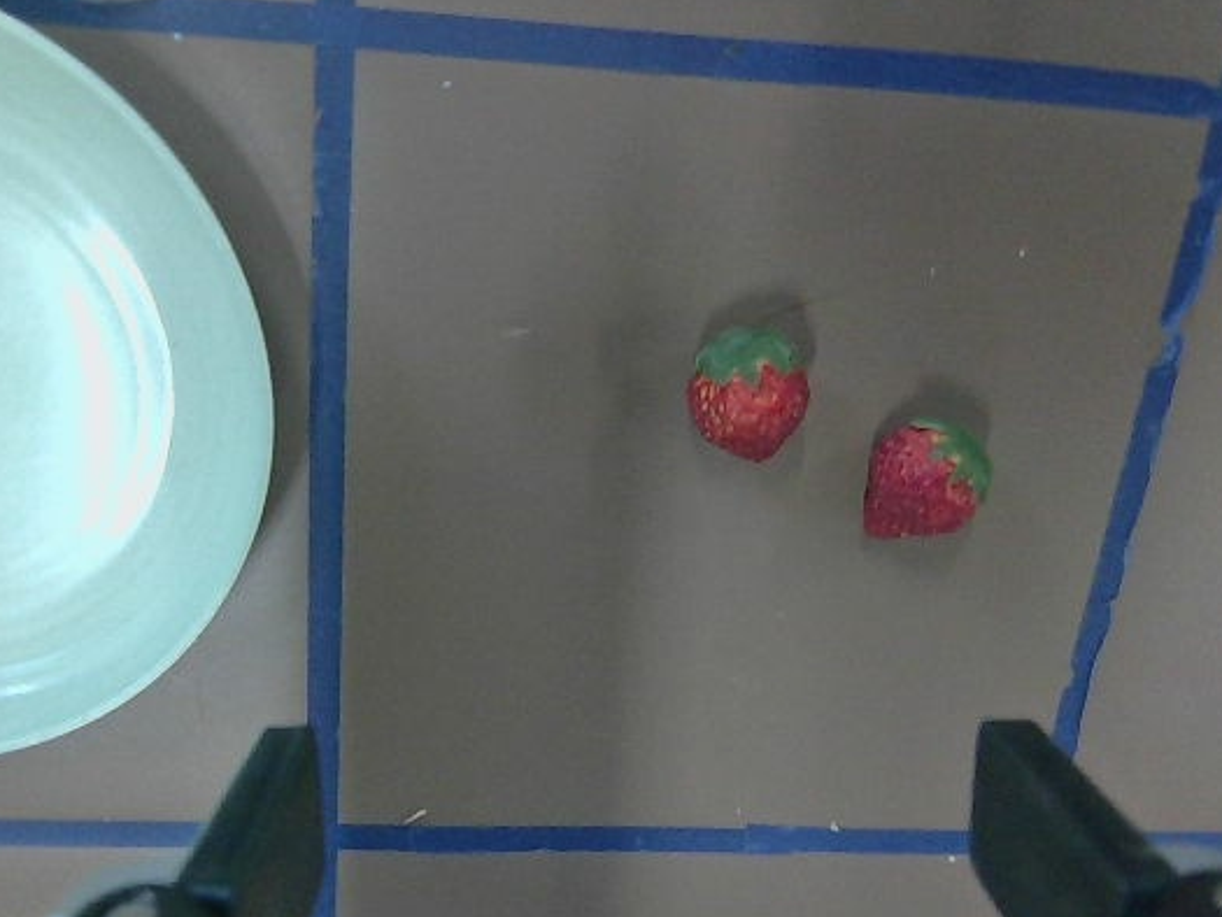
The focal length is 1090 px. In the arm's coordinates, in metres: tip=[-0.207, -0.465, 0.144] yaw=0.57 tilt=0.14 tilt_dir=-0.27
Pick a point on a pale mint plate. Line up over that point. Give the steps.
Pale mint plate: pixel (38, 392)
Going straight down, the gripper lands at: (563, 454)
Gap right in the image ≈ -0.138 m
Gap up in the image ≈ 0.026 m
Image right, in the arm's axes = (cos(yaw), sin(yaw)) = (cos(0.57), sin(0.57)) = (0.842, 0.540)
Image up, in the arm's axes = (-sin(yaw), cos(yaw)) = (-0.540, 0.842)
Move = gap right × image right + gap up × image up = -0.138 × (0.842, 0.540) + 0.026 × (-0.540, 0.842) = (-0.130, -0.053) m
New position = tip + move = (-0.207, -0.465) + (-0.130, -0.053) = (-0.337, -0.518) m
Length of the move = √((-0.130)² + (-0.053)²) = 0.140 m
Lined up already (within 0.02 m)? 0.140 ≥ 0.02, so no
